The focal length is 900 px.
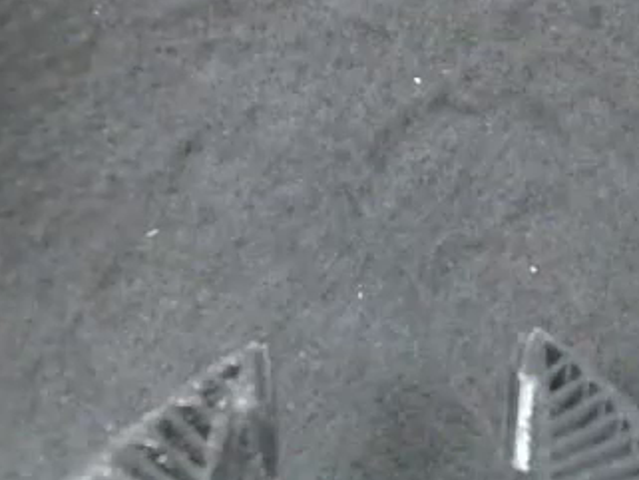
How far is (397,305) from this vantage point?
0.154 meters

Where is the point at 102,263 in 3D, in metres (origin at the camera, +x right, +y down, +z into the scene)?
(-0.037, 0.004, 0.155)

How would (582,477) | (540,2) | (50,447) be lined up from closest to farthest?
(582,477), (50,447), (540,2)

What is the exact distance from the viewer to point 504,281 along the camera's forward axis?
0.156 m

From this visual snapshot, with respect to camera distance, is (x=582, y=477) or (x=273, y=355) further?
(x=273, y=355)

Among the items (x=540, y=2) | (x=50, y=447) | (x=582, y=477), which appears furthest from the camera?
(x=540, y=2)

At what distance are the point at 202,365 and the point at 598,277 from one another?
70 millimetres

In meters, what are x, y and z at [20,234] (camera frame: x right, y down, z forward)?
(-0.050, -0.001, 0.156)

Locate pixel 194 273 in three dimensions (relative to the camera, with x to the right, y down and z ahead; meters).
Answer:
(-0.021, 0.006, 0.155)

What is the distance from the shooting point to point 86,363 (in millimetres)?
151

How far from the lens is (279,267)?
0.155 meters

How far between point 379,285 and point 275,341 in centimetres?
2.0

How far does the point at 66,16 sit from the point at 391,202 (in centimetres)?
6.7

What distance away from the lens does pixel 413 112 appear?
0.163m

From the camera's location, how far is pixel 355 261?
156 millimetres

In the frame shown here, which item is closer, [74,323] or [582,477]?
[582,477]

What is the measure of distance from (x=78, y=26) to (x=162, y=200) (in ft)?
0.117

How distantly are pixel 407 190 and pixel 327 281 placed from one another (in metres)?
0.022

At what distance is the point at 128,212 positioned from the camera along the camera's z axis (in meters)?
0.157

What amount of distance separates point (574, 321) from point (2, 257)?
9.8cm

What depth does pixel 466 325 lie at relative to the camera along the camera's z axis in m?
0.154

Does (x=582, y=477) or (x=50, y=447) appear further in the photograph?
(x=50, y=447)

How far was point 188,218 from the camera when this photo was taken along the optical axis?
0.157 meters
